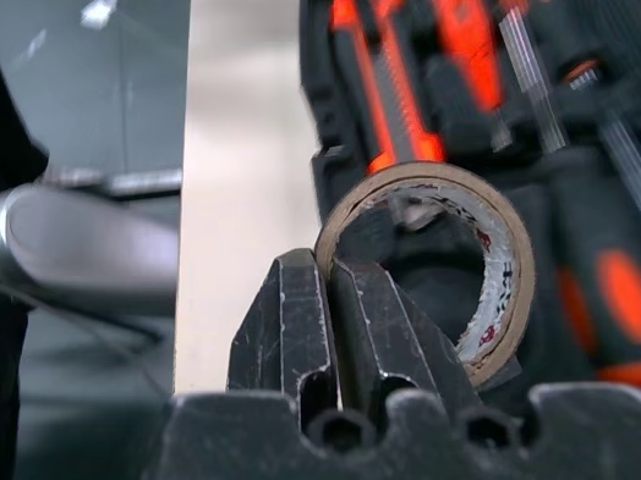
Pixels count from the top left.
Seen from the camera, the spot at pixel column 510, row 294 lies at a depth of 3.9 inches.
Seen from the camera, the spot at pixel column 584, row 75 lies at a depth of 8.1 inches.
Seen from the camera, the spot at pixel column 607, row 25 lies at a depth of 8.4 inches.
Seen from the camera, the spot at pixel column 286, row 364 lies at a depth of 2.4 inches.
